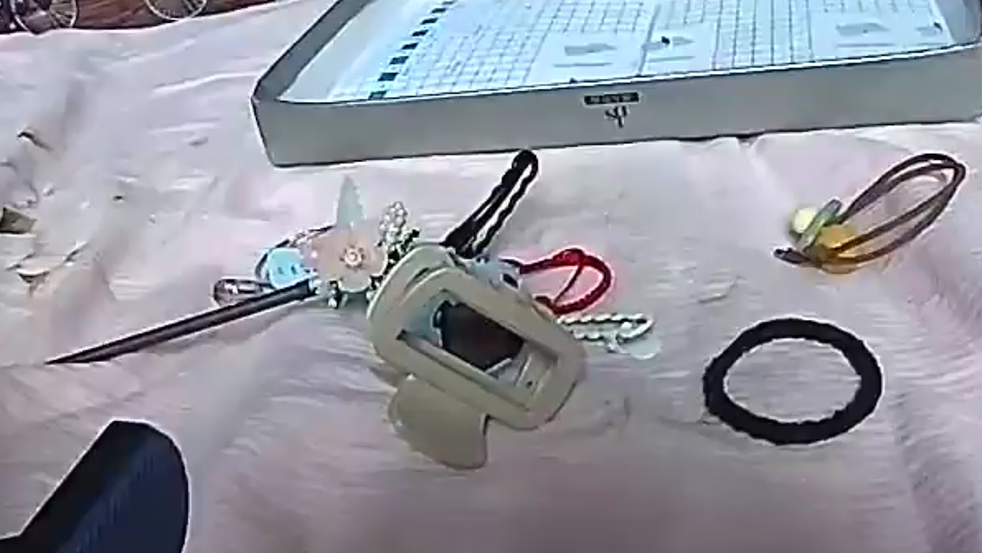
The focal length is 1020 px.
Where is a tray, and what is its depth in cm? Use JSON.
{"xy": [735, 17], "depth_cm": 56.5}
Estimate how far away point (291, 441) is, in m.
0.294
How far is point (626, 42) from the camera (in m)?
0.561
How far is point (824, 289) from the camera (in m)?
0.347
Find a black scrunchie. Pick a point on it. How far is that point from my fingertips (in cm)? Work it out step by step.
Where the fingertips would meet: at (623, 423), depth ≈ 12.9 cm
Black scrunchie: at (773, 330), depth ≈ 32.5 cm
Forward = object depth - fingertip depth = 32.5 - 12.9 = 19.6 cm
Right of the fingertips ≈ 5.0 cm
Down from the fingertips ≈ 2.5 cm
Distance = √(forward² + right² + down²) = √(19.6² + 5.0² + 2.5²) = 20.4 cm
